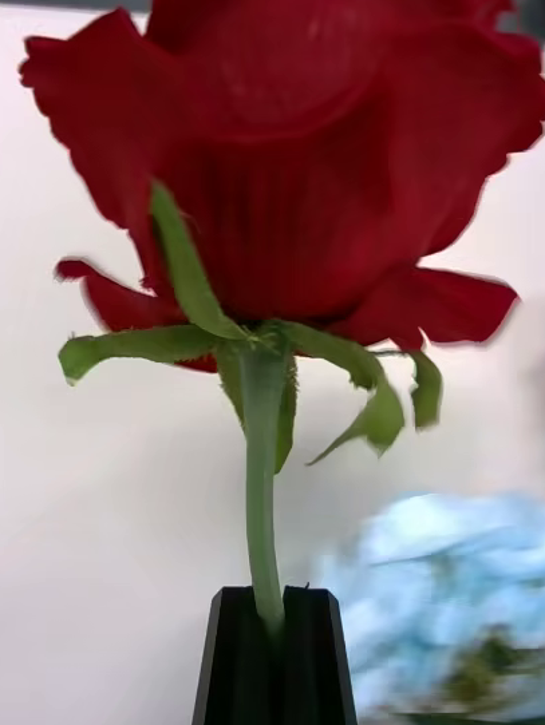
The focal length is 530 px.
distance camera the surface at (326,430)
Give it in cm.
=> 29.1 cm
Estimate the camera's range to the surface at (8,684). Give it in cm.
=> 21.5 cm
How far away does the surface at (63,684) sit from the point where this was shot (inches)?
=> 8.7 in
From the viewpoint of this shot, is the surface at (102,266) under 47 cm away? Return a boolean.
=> True
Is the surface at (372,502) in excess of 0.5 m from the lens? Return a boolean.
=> False
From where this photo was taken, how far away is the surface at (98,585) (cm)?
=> 23.4 cm
